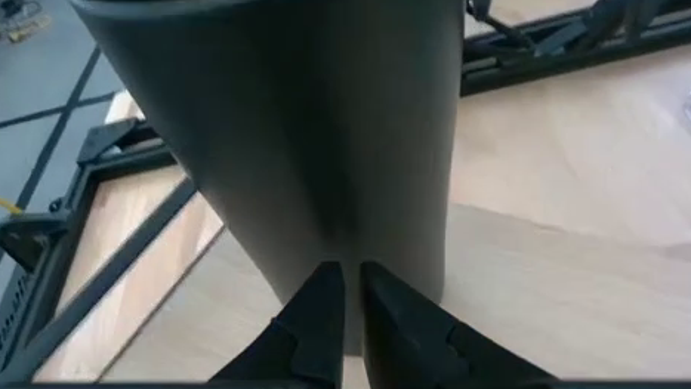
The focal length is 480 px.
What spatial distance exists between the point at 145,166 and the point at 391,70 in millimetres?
453

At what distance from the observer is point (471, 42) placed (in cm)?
46.5

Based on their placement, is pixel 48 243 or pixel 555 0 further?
pixel 555 0

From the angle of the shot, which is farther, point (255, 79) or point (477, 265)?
point (477, 265)

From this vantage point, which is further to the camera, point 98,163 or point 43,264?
point 98,163

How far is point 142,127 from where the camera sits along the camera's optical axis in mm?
497

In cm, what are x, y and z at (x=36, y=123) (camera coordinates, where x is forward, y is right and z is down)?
(249.6, -169.8, -39.2)

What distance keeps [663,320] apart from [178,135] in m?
0.146

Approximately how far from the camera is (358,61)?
0.082 metres

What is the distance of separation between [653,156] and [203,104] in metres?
0.390

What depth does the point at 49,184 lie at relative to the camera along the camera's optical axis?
82.63 inches

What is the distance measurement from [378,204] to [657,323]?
0.326 feet

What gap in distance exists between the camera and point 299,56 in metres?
0.077

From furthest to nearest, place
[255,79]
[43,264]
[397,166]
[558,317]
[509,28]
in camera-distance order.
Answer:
[509,28], [43,264], [558,317], [397,166], [255,79]

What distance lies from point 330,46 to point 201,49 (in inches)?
0.81

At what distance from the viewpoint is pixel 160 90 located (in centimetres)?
8.4

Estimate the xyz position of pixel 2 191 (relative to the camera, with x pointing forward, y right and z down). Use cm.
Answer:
(211.4, -161.3, -1.5)

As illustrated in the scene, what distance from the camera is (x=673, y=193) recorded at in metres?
0.353

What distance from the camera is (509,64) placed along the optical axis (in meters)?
0.454

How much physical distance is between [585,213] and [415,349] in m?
0.329

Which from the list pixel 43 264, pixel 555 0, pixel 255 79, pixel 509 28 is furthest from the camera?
pixel 555 0

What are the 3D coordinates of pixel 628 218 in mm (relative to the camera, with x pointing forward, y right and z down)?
(346, 195, 17)

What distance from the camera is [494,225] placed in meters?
0.183
